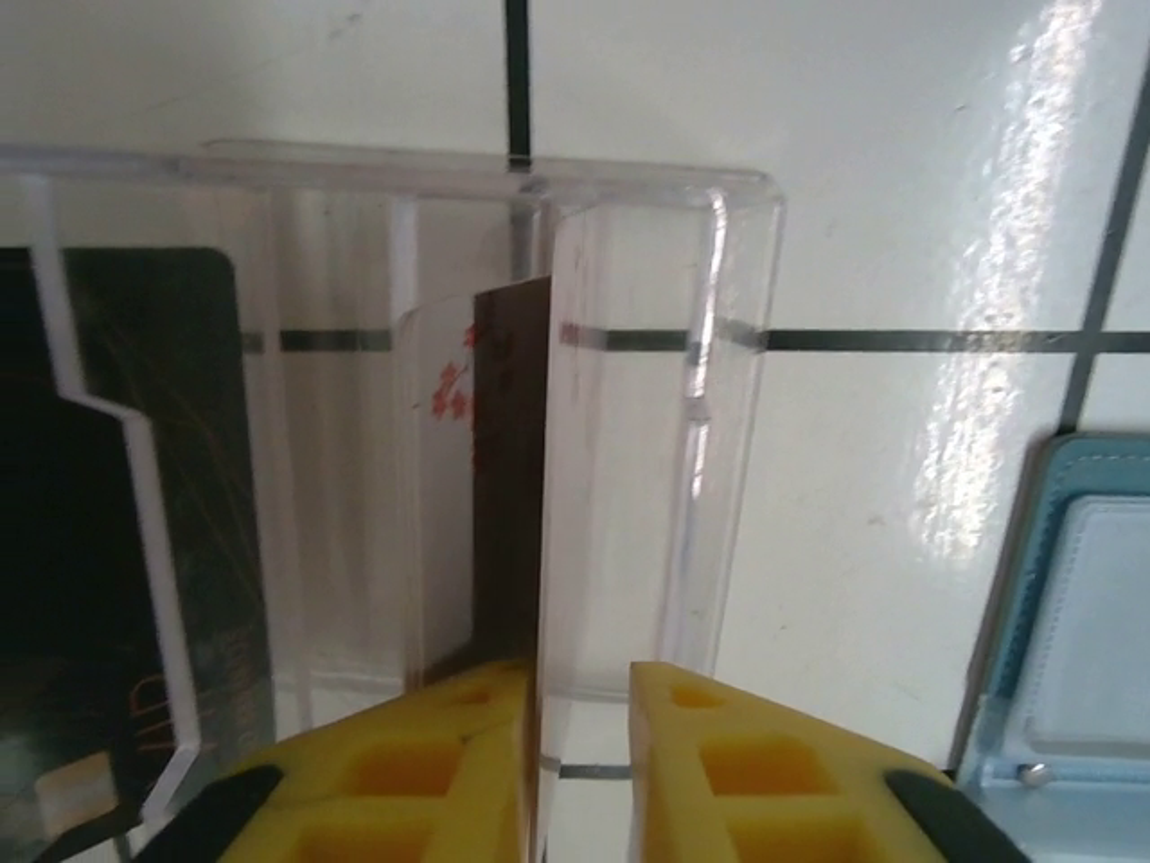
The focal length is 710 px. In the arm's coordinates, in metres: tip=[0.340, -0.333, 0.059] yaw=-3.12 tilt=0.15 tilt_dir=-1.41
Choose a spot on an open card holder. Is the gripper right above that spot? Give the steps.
Open card holder: at (1079, 612)
Spot straight below the gripper: (585, 543)
Gap right in the image ≈ 0.098 m
Gap up in the image ≈ -0.016 m
Image right, in the arm's axes = (cos(yaw), sin(yaw)) = (cos(-3.12), sin(-3.12)) = (-1.000, -0.022)
Image up, in the arm's axes = (-sin(yaw), cos(yaw)) = (0.022, -1.000)
Move = gap right × image right + gap up × image up = 0.098 × (-1.000, -0.022) + (-0.016) × (0.022, -1.000) = (-0.098, 0.014) m
Target = tip + move = (0.340, -0.333) + (-0.098, 0.014) = (0.242, -0.319) m
Length of the move = √((-0.098)² + 0.014²) = 0.099 m
Lined up (within 0.02 m)? 0.099 ≥ 0.02, so no
